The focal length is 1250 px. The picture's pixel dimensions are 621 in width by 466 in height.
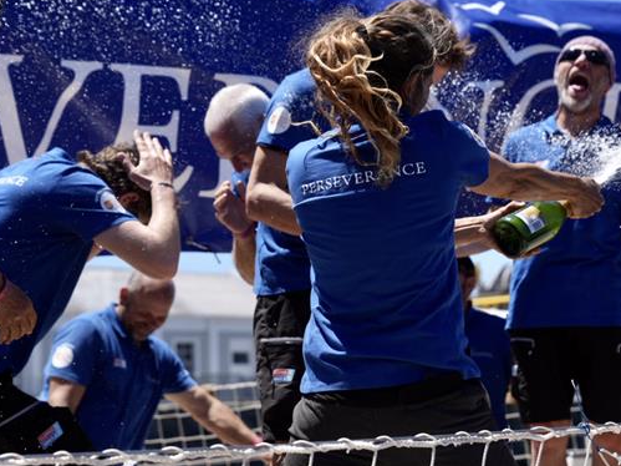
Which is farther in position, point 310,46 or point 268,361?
point 268,361

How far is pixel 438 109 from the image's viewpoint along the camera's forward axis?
2.85m

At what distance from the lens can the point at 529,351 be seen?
4347mm

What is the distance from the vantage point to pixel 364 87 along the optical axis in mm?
2656

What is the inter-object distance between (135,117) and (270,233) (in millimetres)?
1693

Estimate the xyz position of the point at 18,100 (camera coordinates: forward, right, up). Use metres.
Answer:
(5.21, -1.21, 0.55)

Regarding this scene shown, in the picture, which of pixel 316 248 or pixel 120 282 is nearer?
pixel 316 248

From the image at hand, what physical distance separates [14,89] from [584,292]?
2475mm

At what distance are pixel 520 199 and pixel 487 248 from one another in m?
0.68

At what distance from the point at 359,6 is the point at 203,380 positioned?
31751 millimetres

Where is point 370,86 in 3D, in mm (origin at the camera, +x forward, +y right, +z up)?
(2669, 128, 312)

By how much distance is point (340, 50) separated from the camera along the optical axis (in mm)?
2734

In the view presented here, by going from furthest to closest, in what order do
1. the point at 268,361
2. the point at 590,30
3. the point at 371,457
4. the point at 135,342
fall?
the point at 590,30
the point at 135,342
the point at 268,361
the point at 371,457

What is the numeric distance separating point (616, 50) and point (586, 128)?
212 cm

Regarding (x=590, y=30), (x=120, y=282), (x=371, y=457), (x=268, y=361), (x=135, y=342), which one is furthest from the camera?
(x=120, y=282)

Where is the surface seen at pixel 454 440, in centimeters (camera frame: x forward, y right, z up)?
(252, 29, -42)

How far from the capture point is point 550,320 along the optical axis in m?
4.30

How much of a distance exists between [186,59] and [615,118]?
2.34 m

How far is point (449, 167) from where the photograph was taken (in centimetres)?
272

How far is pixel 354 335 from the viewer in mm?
2693

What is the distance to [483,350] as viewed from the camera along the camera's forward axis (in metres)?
5.64

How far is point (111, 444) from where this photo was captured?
490 centimetres

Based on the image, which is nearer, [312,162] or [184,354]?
[312,162]
